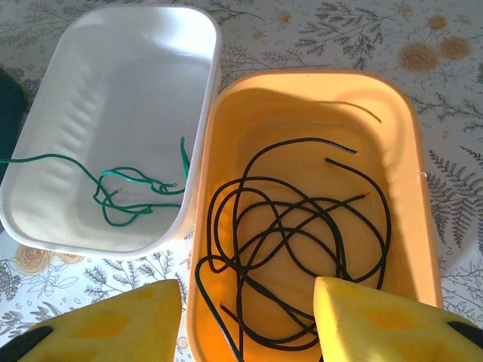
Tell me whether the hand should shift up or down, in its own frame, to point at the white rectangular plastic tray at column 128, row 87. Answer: up
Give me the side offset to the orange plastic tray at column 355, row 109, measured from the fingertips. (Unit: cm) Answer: 10.4 cm to the right
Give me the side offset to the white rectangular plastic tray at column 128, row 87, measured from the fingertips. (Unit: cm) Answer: 13.2 cm to the left
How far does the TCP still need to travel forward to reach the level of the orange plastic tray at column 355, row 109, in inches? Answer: 8.1 in
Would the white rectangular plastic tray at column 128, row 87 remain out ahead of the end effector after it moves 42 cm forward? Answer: no
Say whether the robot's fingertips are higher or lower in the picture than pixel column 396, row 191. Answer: lower
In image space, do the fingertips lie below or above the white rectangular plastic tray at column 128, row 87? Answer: below
